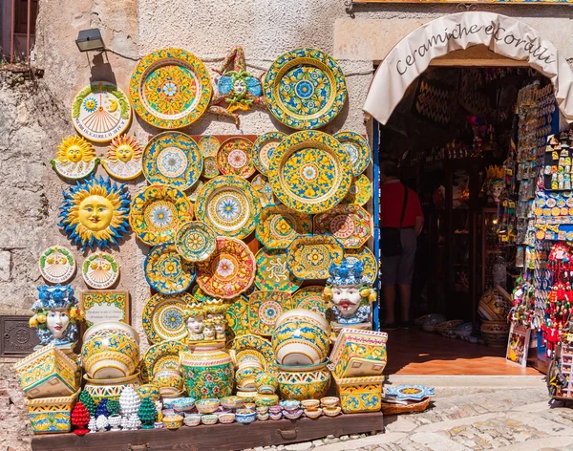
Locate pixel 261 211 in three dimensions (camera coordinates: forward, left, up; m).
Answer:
(5.25, 0.20, 0.11)

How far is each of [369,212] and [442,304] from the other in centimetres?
307

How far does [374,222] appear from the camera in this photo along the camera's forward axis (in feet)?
17.7

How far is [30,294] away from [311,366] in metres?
2.51

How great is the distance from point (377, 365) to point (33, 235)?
2.99 meters

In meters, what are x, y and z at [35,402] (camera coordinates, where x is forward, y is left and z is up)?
(4.14, 1.56, -1.10)

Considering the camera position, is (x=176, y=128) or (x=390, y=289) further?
(x=390, y=289)

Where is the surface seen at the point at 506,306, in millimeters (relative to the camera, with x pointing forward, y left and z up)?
(6559, -2170, -795)

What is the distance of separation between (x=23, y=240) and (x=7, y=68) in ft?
4.77

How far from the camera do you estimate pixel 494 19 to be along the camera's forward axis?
5.00m

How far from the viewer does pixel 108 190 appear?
5219 mm

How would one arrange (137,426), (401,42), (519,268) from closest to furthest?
(137,426)
(401,42)
(519,268)

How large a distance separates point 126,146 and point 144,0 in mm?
1164

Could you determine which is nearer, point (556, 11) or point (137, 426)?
point (137, 426)

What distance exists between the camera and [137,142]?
17.2ft

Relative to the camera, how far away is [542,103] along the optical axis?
5.72 meters

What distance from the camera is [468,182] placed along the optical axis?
7.53 meters

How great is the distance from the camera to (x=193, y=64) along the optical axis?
5.22 metres

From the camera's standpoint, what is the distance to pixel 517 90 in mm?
6699

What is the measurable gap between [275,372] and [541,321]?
2.29m

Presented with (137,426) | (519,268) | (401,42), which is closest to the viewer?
(137,426)

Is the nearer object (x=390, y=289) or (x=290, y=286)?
(x=290, y=286)

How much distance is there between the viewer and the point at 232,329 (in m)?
5.23
